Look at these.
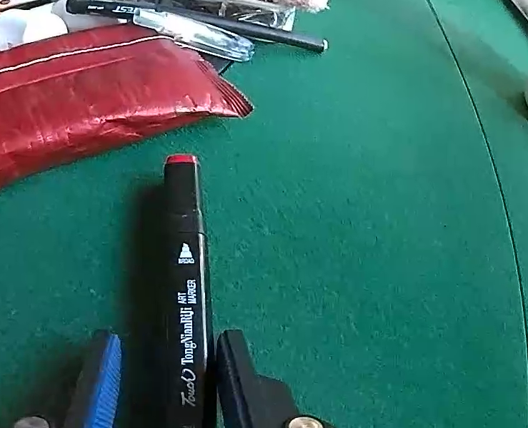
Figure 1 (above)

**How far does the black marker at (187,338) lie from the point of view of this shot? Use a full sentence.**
Seen from the camera, the black marker at (187,338) lies at a depth of 11.4 centimeters.

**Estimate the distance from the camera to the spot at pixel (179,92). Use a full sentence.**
The camera depth at the spot at pixel (179,92) is 17.3 centimeters.

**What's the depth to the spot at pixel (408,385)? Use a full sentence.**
The camera depth at the spot at pixel (408,385) is 13.3 centimeters.

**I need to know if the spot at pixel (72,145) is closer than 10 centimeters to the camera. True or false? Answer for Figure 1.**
false

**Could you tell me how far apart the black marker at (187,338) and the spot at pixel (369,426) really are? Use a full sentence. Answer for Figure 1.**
The vector from the black marker at (187,338) to the spot at pixel (369,426) has a length of 6.4 centimeters.

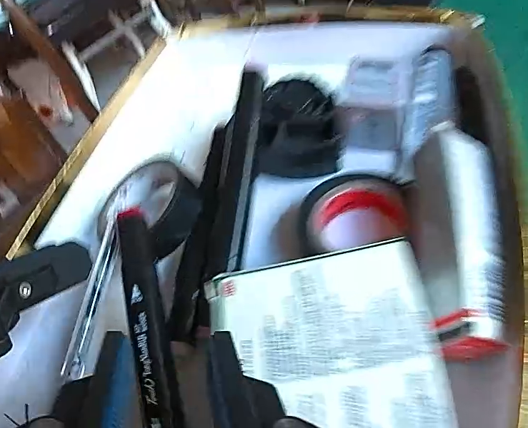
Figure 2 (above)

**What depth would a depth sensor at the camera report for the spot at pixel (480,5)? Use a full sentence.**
In camera coordinates, the spot at pixel (480,5) has a depth of 33.8 centimeters.

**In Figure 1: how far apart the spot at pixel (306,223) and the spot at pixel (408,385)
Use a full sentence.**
The 3D distance between the spot at pixel (306,223) and the spot at pixel (408,385) comes to 7.0 centimeters.

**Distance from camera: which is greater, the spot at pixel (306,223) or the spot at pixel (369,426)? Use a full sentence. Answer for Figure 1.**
Of the spot at pixel (306,223) and the spot at pixel (369,426), the one sitting further away is the spot at pixel (306,223).

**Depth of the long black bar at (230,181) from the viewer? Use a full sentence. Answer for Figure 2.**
The long black bar at (230,181) sits 20.6 centimeters from the camera.

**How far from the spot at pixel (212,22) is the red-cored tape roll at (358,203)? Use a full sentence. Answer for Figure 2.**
Taking depth into account, the red-cored tape roll at (358,203) and the spot at pixel (212,22) are 18.2 centimeters apart.

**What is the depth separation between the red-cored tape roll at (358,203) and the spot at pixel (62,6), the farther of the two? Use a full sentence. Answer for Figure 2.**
From the viewpoint, the spot at pixel (62,6) is farther than the red-cored tape roll at (358,203) by approximately 93.5 centimeters.

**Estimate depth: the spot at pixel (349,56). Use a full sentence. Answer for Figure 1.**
The photo places the spot at pixel (349,56) at a depth of 25.4 centimeters.

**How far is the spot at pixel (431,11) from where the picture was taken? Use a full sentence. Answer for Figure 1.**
Relative to the camera, the spot at pixel (431,11) sits at a depth of 33.8 centimeters.

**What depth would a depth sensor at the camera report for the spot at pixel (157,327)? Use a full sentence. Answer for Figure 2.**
Seen from the camera, the spot at pixel (157,327) lies at a depth of 15.8 centimeters.

